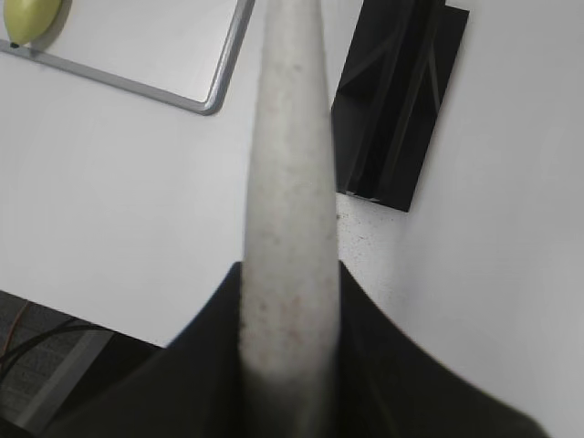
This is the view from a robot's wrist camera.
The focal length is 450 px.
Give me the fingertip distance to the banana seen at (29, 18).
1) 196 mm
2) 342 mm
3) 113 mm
2) 342 mm
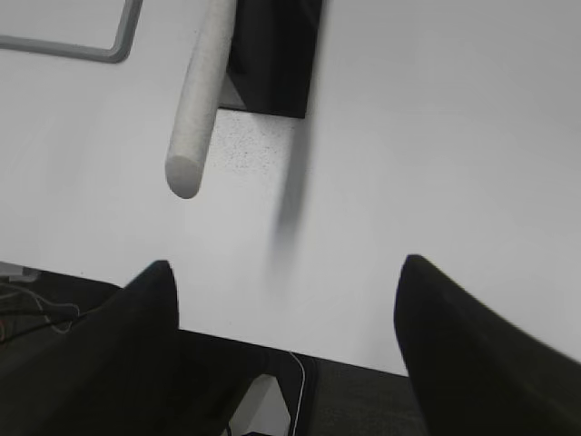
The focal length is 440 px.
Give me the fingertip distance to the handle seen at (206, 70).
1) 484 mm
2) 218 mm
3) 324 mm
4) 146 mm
4) 146 mm
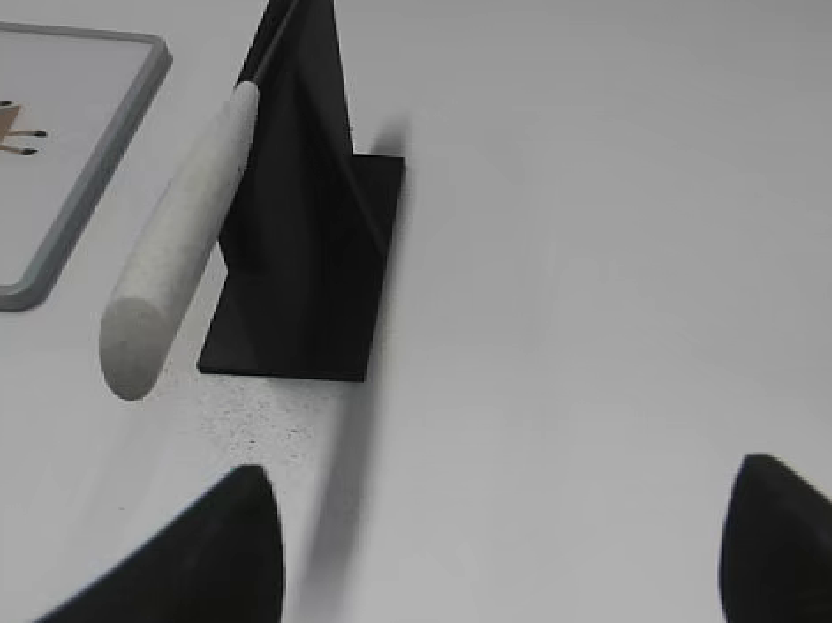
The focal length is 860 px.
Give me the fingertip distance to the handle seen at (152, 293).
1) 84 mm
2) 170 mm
2) 170 mm
